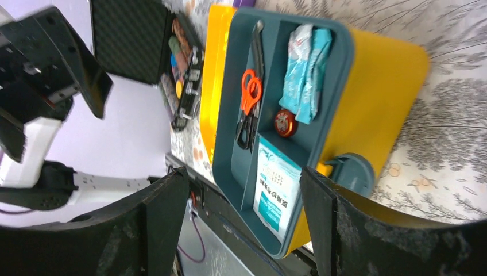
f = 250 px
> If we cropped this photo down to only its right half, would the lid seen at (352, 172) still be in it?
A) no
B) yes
B
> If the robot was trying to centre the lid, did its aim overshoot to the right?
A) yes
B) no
B
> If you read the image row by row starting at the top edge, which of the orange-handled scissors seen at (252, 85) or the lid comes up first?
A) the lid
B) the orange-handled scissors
B
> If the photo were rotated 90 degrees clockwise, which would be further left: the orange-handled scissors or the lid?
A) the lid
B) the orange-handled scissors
A
